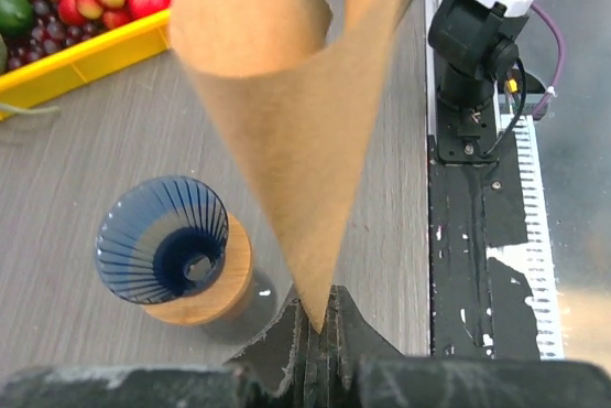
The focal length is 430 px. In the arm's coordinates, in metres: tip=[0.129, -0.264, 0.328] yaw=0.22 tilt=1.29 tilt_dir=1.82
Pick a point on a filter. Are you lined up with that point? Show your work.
Filter: pixel (164, 235)
Going straight down, the gripper lands at: (357, 382)
Offset right in the picture ≈ -0.144 m
Offset up in the picture ≈ 0.099 m
Picture right, in the arm's axes = (cos(yaw), sin(yaw)) = (cos(0.22), sin(0.22)) = (0.976, 0.218)
Picture up, in the arm's axes = (-sin(yaw), cos(yaw)) = (-0.218, 0.976)
Move = offset right * picture right + offset up * picture up = -0.144 * (0.976, 0.218) + 0.099 * (-0.218, 0.976) = (-0.162, 0.065) m
Target = tip + move = (0.129, -0.264) + (-0.162, 0.065) = (-0.033, -0.199) m
Distance to move = sqrt((-0.162)^2 + 0.065^2) = 0.175 m
Lined up (within 0.02 m)? 0.175 >= 0.02, so no
